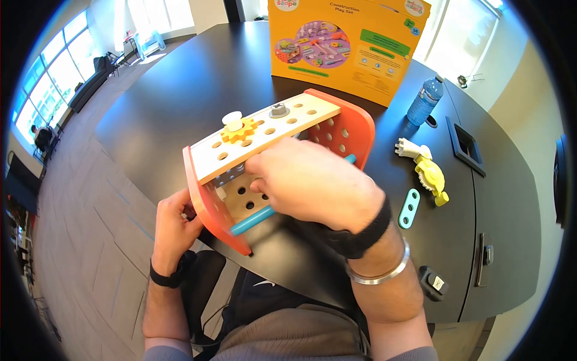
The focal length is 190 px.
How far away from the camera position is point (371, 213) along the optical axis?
138mm

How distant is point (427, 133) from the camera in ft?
1.51

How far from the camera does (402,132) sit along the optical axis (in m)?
0.47

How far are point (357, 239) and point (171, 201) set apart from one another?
0.857 ft

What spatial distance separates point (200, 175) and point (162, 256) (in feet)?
0.52

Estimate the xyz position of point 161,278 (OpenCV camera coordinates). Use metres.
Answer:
(-0.206, 0.160, 0.222)

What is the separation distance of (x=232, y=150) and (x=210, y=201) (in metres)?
0.07

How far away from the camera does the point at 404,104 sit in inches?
18.16

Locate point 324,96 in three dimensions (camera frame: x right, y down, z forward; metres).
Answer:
(0.063, -0.140, 0.276)

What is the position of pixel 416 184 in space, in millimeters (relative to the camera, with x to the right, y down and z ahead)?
(315, 7, 370)

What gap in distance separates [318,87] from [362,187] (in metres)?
0.51

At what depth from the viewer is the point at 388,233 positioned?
0.471ft

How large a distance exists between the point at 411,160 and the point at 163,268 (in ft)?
1.90

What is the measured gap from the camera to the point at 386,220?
145 millimetres

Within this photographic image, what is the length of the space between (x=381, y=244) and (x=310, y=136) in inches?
11.39

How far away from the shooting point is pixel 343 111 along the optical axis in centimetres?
25.2

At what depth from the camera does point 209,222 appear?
0.568 feet

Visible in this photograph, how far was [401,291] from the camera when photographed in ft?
0.53
